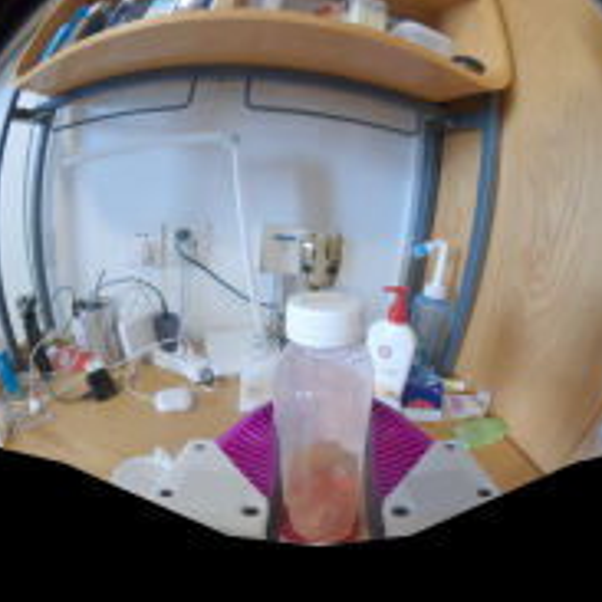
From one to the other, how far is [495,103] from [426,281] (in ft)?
1.309

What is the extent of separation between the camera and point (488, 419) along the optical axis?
0.361 m

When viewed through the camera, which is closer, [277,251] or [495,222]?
[495,222]

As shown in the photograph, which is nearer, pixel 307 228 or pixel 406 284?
pixel 307 228

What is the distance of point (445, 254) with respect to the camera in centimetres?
43.2

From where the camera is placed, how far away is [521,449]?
29.5cm

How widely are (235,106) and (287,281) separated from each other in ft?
1.152

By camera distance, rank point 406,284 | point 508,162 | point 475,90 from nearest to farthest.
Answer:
point 475,90 < point 508,162 < point 406,284

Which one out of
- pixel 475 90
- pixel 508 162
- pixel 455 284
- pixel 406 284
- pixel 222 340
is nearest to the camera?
pixel 475 90

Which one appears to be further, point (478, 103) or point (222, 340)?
point (222, 340)

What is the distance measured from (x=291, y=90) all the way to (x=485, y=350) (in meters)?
0.584

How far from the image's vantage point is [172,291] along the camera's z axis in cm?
52.8

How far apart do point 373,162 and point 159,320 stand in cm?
50.2

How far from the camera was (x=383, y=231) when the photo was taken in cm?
57.8

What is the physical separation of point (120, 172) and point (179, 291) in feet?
0.879

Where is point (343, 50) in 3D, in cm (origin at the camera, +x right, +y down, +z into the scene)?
(4.6, -30.5, 24.8)

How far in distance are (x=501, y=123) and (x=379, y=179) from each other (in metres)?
0.280

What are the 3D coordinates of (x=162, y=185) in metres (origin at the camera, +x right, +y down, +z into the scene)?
(-0.259, -0.207, 0.456)

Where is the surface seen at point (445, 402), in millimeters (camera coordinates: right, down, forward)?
(236, 173, 413)

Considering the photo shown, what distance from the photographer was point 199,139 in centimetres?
36.9

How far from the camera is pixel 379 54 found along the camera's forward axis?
0.241 meters

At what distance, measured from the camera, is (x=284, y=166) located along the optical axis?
19.35 inches

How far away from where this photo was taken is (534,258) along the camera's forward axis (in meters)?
0.303
